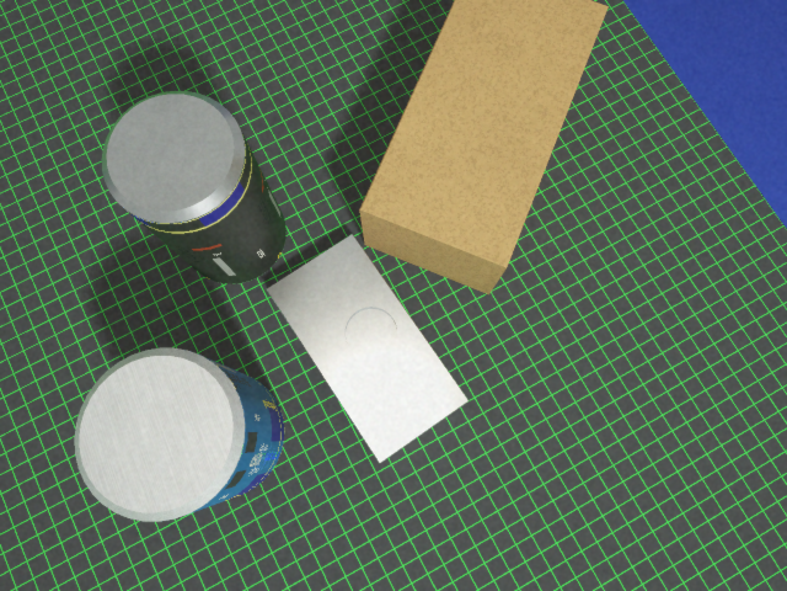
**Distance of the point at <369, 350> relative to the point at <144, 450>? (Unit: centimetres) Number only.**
14.9

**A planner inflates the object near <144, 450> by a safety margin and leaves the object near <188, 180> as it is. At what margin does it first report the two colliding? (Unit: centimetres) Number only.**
5.5

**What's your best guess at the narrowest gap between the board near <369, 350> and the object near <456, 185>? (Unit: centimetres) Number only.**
0.4

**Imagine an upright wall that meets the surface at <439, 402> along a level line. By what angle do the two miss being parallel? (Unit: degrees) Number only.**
90

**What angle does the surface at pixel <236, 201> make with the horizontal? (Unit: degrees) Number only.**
90

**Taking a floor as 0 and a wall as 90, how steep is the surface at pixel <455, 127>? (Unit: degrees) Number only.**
0

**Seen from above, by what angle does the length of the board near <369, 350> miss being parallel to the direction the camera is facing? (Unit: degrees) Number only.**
34

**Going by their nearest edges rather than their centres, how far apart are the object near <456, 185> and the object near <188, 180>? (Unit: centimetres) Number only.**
5.0

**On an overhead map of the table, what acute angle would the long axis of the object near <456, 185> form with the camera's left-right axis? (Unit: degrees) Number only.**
67

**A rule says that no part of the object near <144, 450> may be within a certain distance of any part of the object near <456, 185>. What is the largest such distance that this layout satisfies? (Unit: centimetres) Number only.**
10.8

